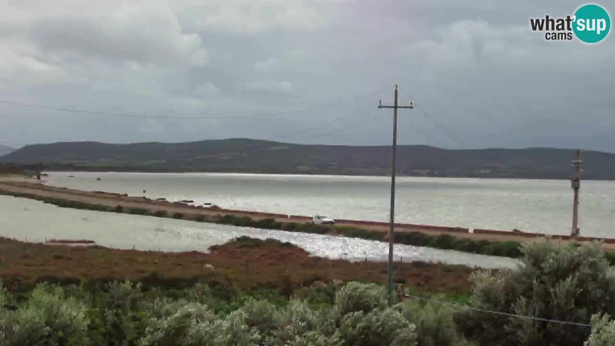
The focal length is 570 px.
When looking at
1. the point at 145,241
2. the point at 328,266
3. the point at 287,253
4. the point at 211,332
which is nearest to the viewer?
the point at 211,332

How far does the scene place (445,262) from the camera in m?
51.8

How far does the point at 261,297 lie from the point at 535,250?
49.4ft

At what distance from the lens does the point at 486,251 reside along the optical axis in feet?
192

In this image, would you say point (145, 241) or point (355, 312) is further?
point (145, 241)

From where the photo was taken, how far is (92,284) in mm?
29094

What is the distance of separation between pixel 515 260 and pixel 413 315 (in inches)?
221

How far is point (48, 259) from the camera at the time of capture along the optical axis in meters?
40.6

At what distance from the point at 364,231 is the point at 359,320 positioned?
58.5 meters

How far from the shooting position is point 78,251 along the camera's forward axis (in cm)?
4731

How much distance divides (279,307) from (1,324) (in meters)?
13.8

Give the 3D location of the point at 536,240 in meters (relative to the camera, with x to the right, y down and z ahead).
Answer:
(6.84, 2.00, 17.14)

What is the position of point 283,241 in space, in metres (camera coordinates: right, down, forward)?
(-2.70, 7.67, 63.84)

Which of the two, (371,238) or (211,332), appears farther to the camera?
(371,238)

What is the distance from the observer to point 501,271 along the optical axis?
1711 centimetres

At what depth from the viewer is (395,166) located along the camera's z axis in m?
22.8

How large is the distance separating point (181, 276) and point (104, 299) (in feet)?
41.2

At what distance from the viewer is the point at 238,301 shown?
28594mm

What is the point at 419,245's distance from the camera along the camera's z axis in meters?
65.2

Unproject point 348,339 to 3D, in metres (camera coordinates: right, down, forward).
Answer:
(0.89, 3.60, 12.45)

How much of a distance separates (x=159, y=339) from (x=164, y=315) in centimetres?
237

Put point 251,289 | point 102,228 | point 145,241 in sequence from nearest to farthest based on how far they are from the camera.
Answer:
point 251,289 < point 145,241 < point 102,228
